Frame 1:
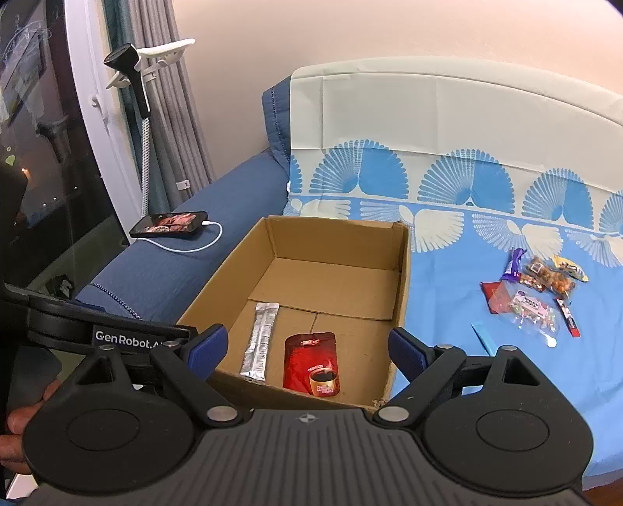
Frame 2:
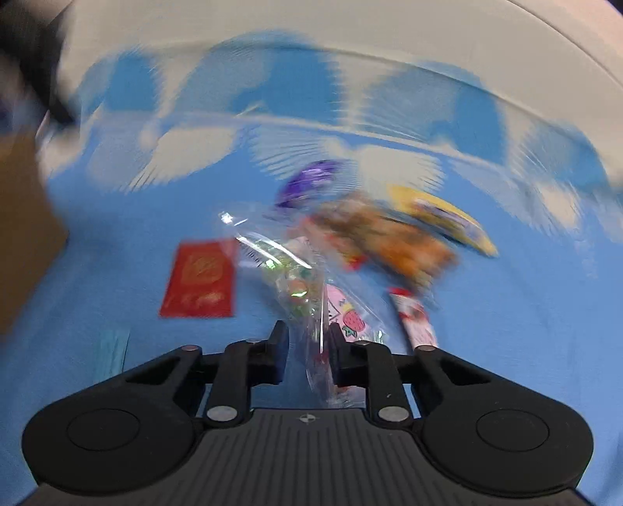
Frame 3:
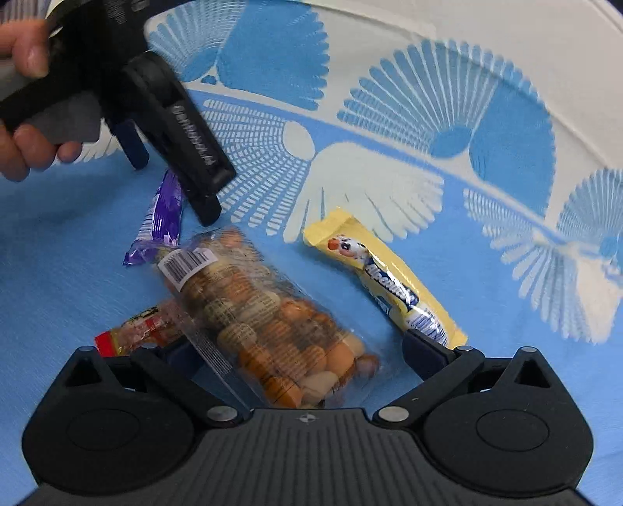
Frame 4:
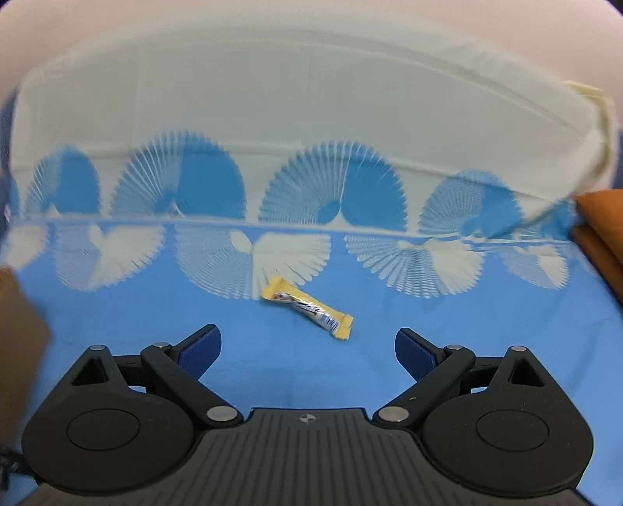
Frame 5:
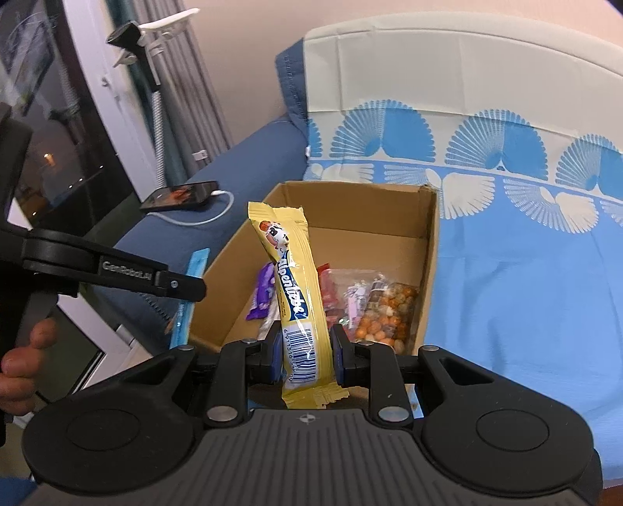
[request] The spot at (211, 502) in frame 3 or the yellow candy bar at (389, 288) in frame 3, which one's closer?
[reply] The spot at (211, 502) in frame 3.
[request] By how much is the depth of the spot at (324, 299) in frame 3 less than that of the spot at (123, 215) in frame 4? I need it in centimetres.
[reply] 30.8 cm.
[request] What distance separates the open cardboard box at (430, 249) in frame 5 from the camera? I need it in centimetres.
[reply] Roughly 34.7 cm.
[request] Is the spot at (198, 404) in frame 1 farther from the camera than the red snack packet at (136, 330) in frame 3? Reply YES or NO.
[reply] NO.
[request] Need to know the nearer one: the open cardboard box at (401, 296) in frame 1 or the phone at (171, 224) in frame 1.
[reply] The open cardboard box.
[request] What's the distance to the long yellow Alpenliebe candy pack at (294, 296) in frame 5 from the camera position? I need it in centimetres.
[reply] Roughly 12.8 cm.
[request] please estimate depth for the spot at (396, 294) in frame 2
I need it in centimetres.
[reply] Roughly 20.6 cm.
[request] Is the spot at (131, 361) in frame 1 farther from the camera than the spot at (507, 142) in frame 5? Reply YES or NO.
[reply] NO.
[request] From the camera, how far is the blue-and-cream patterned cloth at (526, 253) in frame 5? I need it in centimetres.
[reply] Roughly 42.3 cm.
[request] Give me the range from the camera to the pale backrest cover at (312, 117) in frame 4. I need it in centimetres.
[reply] Roughly 46.8 cm.
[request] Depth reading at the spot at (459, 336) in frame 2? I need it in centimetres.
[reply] Roughly 18.1 cm.
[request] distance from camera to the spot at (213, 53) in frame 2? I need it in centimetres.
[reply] Roughly 35.4 cm.
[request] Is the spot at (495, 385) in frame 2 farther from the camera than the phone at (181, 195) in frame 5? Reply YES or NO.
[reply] NO.
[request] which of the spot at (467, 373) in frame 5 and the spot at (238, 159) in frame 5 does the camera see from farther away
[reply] The spot at (238, 159) in frame 5.
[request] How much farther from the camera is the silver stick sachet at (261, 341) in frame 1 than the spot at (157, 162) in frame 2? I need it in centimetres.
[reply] 7.3 cm.
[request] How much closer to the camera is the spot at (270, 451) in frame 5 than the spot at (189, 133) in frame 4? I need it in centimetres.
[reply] 40.7 cm.
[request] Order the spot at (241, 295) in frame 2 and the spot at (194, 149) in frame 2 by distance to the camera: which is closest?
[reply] The spot at (241, 295) in frame 2.
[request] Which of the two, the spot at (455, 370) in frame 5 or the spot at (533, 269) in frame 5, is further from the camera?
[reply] The spot at (533, 269) in frame 5.
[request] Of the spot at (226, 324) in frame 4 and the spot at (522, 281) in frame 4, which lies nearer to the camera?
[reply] The spot at (226, 324) in frame 4.
